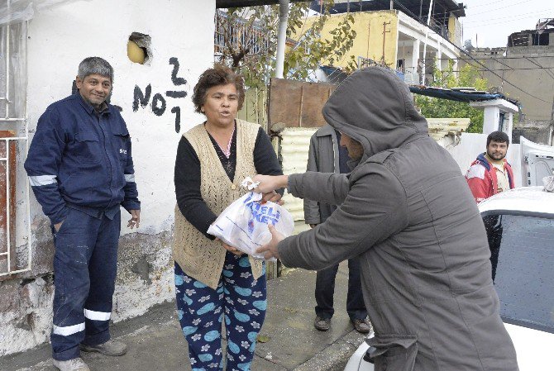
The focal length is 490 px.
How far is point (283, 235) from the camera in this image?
2232mm

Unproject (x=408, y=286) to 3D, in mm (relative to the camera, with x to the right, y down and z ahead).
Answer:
(417, 321, 1549)

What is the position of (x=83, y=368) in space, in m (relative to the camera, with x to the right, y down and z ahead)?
(-1.22, 1.15, 3.05)

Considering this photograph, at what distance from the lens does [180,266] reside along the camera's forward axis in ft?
8.64

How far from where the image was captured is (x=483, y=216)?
2723mm

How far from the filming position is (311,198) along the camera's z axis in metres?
2.06

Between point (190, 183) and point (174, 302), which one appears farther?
point (174, 302)

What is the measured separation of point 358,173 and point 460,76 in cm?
2266

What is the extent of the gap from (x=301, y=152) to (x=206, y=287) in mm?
2943

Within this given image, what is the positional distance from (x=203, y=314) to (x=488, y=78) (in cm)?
3223

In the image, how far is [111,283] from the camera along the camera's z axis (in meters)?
3.32

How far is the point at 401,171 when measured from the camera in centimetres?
151

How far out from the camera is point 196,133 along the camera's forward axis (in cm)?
261

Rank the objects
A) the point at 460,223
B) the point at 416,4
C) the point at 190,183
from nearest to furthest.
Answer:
1. the point at 460,223
2. the point at 190,183
3. the point at 416,4

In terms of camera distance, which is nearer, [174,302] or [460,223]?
[460,223]

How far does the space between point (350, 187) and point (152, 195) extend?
257 cm

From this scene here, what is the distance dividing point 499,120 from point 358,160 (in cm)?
1280

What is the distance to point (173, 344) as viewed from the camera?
362cm

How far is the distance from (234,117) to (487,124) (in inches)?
430

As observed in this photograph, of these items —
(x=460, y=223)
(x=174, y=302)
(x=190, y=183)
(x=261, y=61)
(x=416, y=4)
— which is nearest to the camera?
(x=460, y=223)

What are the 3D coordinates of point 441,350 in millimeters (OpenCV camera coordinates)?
(516, 517, 1523)

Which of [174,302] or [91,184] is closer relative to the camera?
[91,184]

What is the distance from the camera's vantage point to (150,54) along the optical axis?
3.79 metres
